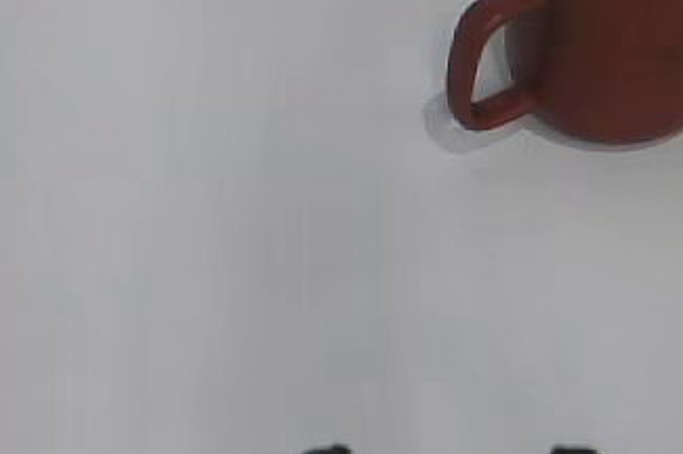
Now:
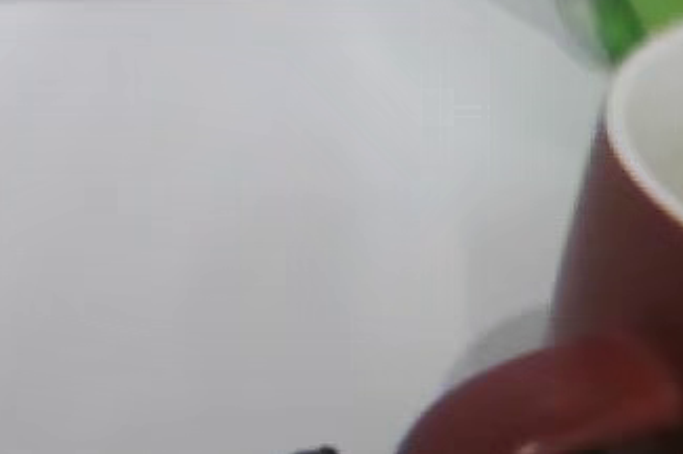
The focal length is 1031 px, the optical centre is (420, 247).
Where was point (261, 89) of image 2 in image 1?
out of view
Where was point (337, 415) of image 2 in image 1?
[426, 43]
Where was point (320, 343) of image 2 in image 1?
[414, 15]
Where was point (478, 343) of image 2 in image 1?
hidden
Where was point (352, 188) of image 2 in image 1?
out of view
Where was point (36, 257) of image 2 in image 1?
out of view
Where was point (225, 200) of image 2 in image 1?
out of view
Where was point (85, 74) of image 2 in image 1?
out of view
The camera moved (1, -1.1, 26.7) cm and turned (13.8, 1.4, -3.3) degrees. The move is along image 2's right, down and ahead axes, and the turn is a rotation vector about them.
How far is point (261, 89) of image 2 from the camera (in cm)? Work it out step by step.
Match in image 1: out of view, so can't triangulate
Depth ≈ 32.4 cm
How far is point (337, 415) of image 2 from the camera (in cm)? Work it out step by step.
Match in image 1: (426, 43)
Lens distortion: small
With the camera's turn undone = (426, 43) rotated by (-13.8, -1.4, 3.3) degrees = (405, 294)
Parallax in y = 294 - 415 = -121 px
Pixels from centre = 294 - 247 = 47 px
Depth = (focal length × move down - pixels from centre × move ahead) / parallax = (1031 × (-1.1) - 47 × 26.7) / (-121) = (-1134.1 - 1254.9) / (-121) = -2389 / (-121) = 19.7 cm
